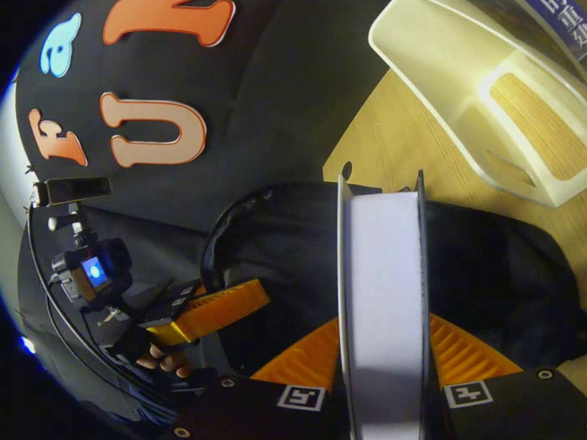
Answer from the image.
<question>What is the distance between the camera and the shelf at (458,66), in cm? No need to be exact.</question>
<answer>24</answer>
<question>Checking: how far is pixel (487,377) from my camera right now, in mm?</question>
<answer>61</answer>
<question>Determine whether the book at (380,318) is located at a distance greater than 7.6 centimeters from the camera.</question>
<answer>Yes.</answer>
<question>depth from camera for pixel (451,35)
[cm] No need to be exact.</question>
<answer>20</answer>
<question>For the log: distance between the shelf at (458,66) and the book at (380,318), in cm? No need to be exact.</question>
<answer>35</answer>
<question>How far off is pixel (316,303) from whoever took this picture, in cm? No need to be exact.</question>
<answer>20</answer>
